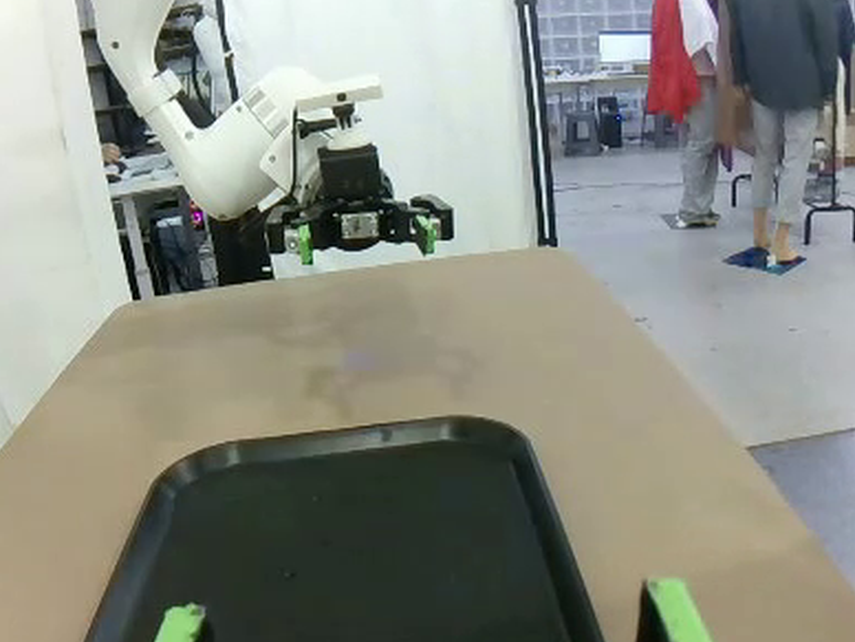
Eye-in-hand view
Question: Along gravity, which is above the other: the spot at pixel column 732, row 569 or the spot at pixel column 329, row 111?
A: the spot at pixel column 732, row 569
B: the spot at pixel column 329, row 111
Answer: B

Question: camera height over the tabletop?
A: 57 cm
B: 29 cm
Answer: B

